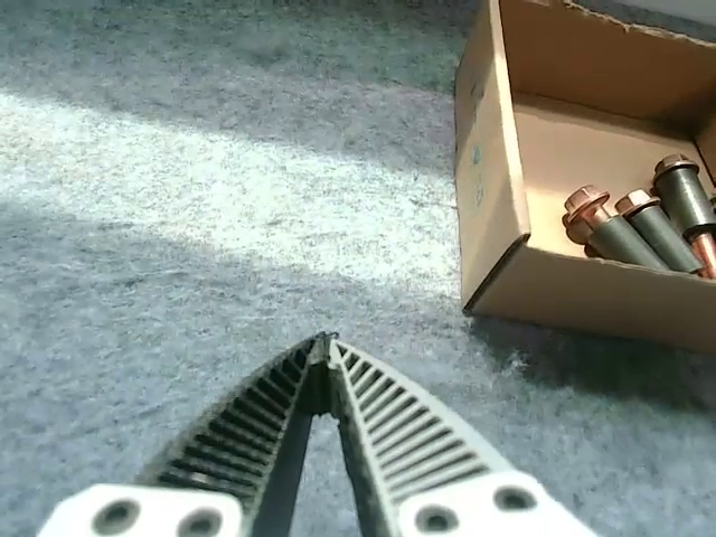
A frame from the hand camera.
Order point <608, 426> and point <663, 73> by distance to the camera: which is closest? Point <608, 426>
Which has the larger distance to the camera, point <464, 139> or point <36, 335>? Point <464, 139>
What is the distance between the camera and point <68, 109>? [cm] 22.6 centimetres
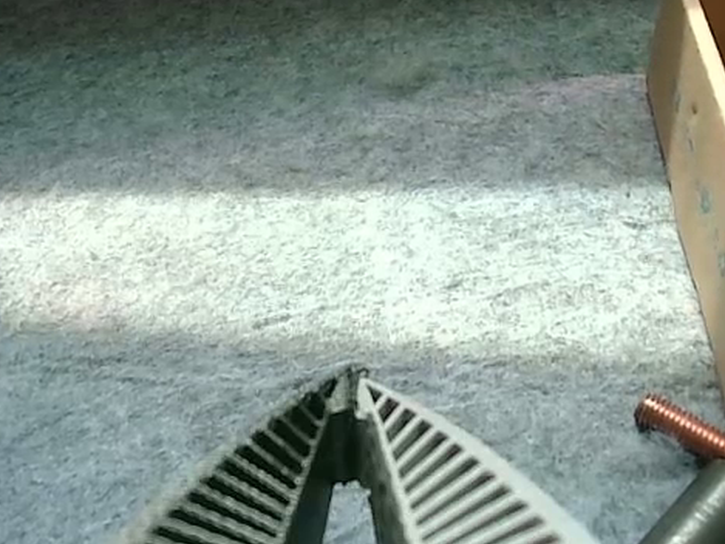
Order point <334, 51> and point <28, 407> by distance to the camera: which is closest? Point <28, 407>
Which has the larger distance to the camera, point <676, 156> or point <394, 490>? Point <676, 156>
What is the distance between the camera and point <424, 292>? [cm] 23.0 centimetres
